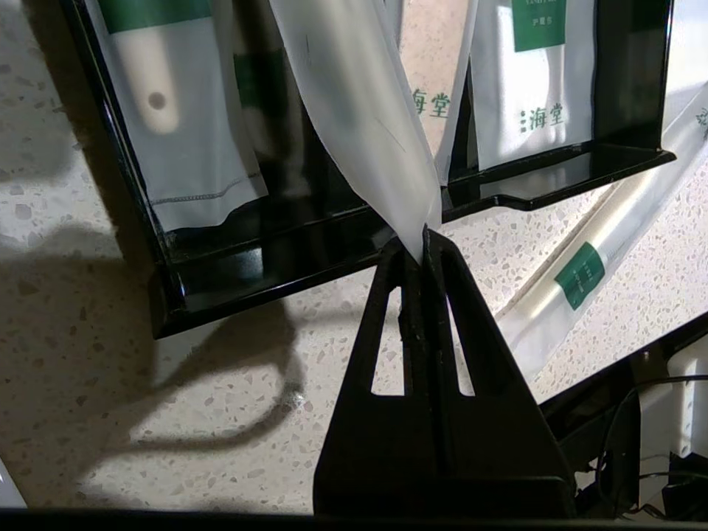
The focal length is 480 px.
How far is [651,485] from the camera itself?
1.622 feet

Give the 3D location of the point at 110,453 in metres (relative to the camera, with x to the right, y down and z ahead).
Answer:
(-0.091, 0.071, 0.184)

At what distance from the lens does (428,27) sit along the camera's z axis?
17.3cm

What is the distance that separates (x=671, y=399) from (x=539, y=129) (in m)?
0.411

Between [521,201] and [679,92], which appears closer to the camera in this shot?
[521,201]

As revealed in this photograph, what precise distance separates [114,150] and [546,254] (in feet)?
0.680

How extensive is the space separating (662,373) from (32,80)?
1.844ft

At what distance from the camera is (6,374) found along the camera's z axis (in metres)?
0.163

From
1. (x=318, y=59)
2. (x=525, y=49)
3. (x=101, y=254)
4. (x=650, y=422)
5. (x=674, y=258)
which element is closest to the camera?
(x=318, y=59)

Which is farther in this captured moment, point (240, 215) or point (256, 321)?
point (256, 321)

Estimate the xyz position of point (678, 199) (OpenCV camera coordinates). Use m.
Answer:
(0.204, -0.042, 0.290)

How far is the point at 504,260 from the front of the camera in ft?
0.792

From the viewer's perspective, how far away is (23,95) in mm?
146

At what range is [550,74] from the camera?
0.198 metres

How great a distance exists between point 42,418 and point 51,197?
78 millimetres

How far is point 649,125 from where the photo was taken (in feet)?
0.656

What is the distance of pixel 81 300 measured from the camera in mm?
167

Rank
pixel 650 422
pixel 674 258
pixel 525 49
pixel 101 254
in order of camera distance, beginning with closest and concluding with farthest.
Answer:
pixel 101 254 → pixel 525 49 → pixel 674 258 → pixel 650 422

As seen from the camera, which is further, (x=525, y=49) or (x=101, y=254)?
(x=525, y=49)

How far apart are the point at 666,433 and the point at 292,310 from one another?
1.566ft

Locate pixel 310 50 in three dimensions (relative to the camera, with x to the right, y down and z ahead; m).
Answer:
(-0.011, -0.057, 0.128)

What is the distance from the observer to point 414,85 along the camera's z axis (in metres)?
0.178

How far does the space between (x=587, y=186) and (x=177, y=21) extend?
0.150 m
